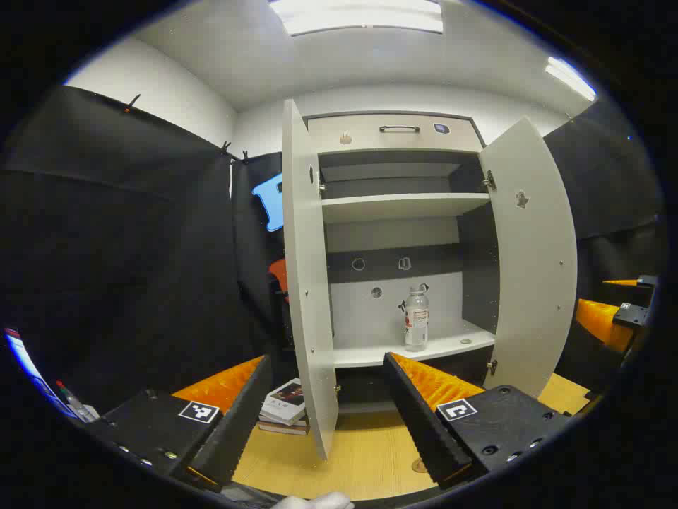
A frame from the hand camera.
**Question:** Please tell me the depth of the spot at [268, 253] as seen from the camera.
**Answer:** about 1.146 metres

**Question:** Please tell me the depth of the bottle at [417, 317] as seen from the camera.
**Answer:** about 0.506 metres

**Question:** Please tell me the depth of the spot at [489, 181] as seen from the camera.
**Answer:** about 0.480 metres

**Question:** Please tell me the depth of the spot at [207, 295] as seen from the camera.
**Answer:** about 0.896 metres

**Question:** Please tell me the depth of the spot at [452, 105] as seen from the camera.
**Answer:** about 1.448 metres

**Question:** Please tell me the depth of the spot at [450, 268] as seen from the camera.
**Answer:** about 0.757 metres

